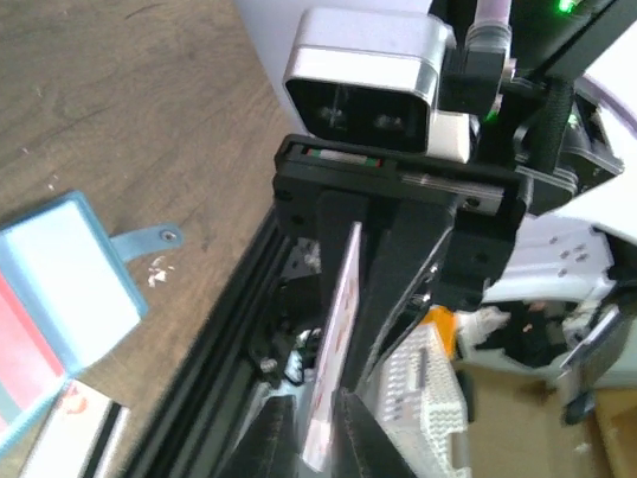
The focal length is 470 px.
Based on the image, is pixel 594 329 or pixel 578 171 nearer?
pixel 578 171

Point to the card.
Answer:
[329,356]

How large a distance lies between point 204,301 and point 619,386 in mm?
3667

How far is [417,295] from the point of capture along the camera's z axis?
0.190 meters

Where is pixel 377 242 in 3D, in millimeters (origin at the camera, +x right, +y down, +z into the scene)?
(22, 1, 173)

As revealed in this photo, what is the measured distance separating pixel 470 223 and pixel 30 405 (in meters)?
0.255

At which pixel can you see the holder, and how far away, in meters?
[52,279], 0.281 meters

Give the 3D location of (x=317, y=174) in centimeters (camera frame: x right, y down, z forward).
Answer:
(0.0, -2.5, 18.0)

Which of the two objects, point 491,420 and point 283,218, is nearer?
point 283,218

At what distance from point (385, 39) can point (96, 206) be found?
11.36 inches

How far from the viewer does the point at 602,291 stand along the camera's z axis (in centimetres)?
41.8

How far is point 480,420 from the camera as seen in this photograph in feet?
10.476

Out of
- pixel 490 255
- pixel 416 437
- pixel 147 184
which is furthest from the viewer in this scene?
pixel 416 437

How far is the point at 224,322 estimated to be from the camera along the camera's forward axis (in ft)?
1.487

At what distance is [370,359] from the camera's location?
0.506ft

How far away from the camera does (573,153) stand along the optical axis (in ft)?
0.796

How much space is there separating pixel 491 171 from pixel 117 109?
32.3 centimetres

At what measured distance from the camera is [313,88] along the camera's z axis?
0.421 ft

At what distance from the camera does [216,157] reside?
0.503 metres
